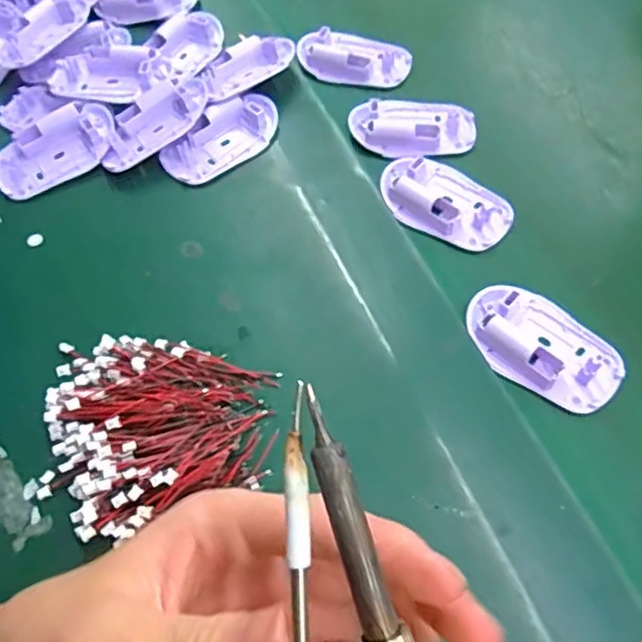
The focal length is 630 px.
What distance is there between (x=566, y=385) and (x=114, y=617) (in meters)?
0.29

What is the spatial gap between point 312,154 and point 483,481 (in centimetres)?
27.2

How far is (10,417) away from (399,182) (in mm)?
296

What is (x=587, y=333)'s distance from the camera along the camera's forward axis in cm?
39.4

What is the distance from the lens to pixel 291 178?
46.7 cm

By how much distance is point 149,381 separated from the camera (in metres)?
0.37

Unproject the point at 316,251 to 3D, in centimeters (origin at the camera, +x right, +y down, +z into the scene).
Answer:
(-0.3, -4.7, 43.0)

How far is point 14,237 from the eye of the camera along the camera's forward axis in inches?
17.94

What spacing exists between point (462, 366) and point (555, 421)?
61 mm

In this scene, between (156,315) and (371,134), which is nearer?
(156,315)

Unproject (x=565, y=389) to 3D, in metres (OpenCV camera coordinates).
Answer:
(0.145, 0.040, 0.375)

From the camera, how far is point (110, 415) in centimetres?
35.9

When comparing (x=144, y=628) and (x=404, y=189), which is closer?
(x=144, y=628)

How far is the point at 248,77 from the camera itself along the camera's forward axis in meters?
0.51

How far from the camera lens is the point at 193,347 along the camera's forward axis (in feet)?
1.29

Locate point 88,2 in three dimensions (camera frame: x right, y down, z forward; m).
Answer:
(-0.206, -0.282, 0.560)

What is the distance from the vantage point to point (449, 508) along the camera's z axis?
1.100 ft

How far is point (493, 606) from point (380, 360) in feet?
0.48

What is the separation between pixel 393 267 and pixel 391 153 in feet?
0.38

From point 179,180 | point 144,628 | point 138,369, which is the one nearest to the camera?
point 144,628

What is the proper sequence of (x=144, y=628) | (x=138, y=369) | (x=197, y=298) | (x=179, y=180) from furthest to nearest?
(x=179, y=180), (x=197, y=298), (x=138, y=369), (x=144, y=628)

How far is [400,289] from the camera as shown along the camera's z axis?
16.22 inches
